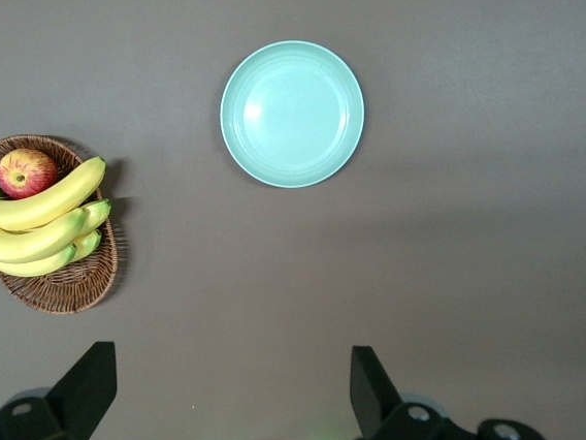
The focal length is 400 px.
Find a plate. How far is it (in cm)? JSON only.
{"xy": [293, 112], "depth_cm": 57.1}
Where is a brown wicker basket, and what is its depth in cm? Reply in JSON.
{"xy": [75, 287], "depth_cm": 64.1}
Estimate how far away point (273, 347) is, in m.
0.656
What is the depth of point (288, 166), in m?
0.585
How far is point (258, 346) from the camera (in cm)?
65.7
